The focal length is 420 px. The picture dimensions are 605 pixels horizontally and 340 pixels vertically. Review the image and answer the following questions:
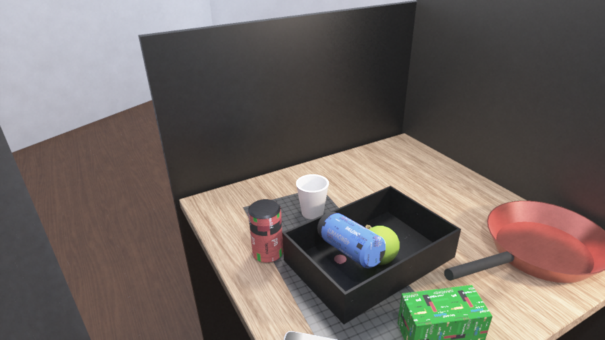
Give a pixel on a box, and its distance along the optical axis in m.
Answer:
(443, 314), 0.659 m

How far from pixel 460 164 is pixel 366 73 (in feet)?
1.251

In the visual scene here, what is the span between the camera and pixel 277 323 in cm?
74.3

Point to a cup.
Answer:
(314, 198)

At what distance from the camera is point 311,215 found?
993mm

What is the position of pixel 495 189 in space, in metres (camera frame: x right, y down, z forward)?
(0.509, 0.051, 1.099)

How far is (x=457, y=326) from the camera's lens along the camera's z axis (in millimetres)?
656

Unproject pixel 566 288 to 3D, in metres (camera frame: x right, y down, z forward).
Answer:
(0.506, 0.227, 0.801)

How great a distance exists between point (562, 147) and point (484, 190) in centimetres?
21.8

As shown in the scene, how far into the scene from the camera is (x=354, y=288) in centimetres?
71.0

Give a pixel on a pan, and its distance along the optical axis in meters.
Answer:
(541, 243), 0.908 meters

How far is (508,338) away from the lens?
708 mm

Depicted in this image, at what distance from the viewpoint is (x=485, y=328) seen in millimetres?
669

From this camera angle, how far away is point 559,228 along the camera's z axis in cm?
94.7

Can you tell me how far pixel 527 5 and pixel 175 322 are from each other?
1585 millimetres

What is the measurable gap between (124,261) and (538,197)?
5.743ft

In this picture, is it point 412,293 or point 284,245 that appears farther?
point 284,245

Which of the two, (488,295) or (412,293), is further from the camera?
(488,295)

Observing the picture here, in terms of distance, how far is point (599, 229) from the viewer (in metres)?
0.884

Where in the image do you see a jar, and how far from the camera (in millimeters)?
(352, 239), 776 millimeters
